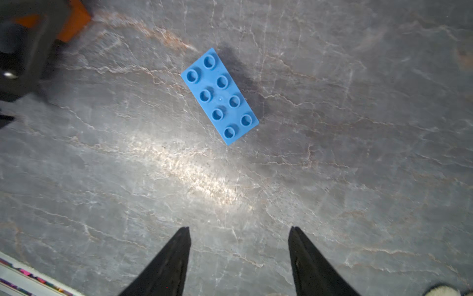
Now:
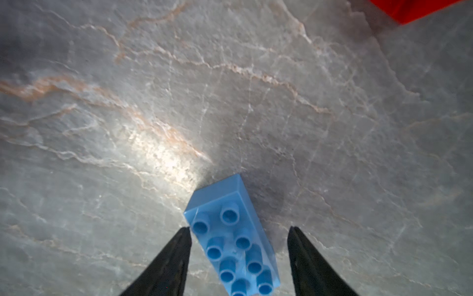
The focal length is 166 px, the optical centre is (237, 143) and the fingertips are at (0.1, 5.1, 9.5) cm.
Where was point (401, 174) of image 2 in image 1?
[334, 26]
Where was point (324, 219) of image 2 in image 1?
[287, 79]
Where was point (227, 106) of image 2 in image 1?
[199, 4]
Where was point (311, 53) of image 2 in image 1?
out of view
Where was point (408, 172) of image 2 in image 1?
[339, 23]
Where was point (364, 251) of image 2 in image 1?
[327, 101]
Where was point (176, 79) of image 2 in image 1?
out of view
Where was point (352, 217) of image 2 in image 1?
[308, 72]
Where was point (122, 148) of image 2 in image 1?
[137, 54]
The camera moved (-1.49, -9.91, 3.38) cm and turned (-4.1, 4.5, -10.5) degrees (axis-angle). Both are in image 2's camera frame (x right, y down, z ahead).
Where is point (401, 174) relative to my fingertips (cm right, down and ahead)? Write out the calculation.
In image 1: (334, 26)
Lens distortion: small
Without the rotation = (334, 26) rotated by (4.1, -4.5, 10.5) degrees = (342, 33)
Disparity in y = 33 − 174 = -141 px
Pixels from centre = 33 − 143 = -110 px
Depth = (focal length × move down − pixels from centre × move ahead) / disparity = (166 × (-9.91) − (-110) × 3.38) / (-141) = (-1645.06 − (-371.8)) / (-141) = -1273.26 / (-141) = 9.0 cm
Right of the camera = (x − centre x) × depth / focal length = (401 − 237) × 9.0 / 166 = 8.9 cm
Down from the camera = (y − centre y) × depth / focal length = (174 − 143) × 9.0 / 166 = 1.7 cm
From the fingertips = (right, down, depth) − fingertips = (8.9, 1.7, 9.0) − (0.1, 5.1, 9.5) = (8.8, -3.4, -0.5) cm
Between the fingers? no
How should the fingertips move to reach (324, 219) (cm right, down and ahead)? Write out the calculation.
In image 1: (287, 79)
Lens distortion: small
Without the rotation = (287, 79) rotated by (4.1, -4.5, 10.5) degrees = (286, 76)
Disparity in y = 76 − 219 = -143 px
Pixels from centre = 76 − 143 = -67 px
Depth = (focal length × move down − pixels from centre × move ahead) / disparity = (166 × (-9.91) − (-67) × 3.38) / (-143) = (-1645.06 − (-226.46)) / (-143) = -1418.6 / (-143) = 9.9 cm
Right of the camera ≈ 5.2 cm
Down from the camera ≈ 4.2 cm
From the fingertips = (right, down, depth) − fingertips = (5.2, 4.2, 9.9) − (0.1, 5.1, 9.5) = (5.1, -0.9, 0.4) cm
Between the fingers? no
